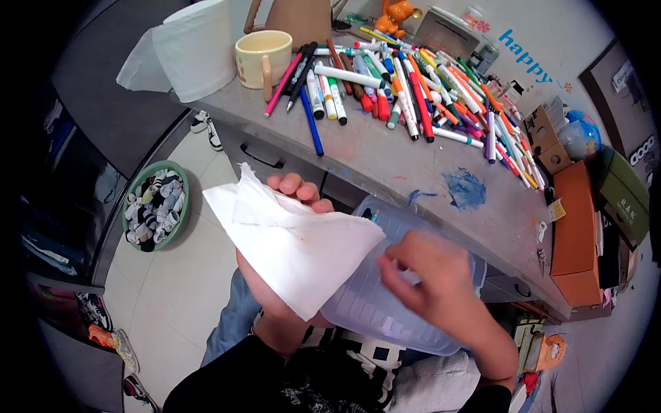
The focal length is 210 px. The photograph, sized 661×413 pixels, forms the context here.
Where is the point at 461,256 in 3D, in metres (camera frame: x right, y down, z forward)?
(0.108, 0.039, 0.172)

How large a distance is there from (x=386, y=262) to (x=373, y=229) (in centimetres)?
3.6

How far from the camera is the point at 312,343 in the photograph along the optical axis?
41.6cm

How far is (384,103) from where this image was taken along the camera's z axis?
0.303m

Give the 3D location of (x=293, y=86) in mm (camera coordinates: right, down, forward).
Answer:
(-78, -194, 274)

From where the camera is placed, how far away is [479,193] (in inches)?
12.16

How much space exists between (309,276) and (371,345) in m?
0.361

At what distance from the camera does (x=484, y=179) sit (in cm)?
32.5

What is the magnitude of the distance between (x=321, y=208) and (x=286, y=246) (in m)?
0.049

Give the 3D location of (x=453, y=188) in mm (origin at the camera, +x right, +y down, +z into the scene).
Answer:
(168, -39, 293)

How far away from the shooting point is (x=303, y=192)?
17.1cm

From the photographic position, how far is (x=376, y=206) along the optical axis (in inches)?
13.83

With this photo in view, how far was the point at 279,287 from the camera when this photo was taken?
171 mm

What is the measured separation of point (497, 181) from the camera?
0.337m

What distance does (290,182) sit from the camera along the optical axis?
172 millimetres
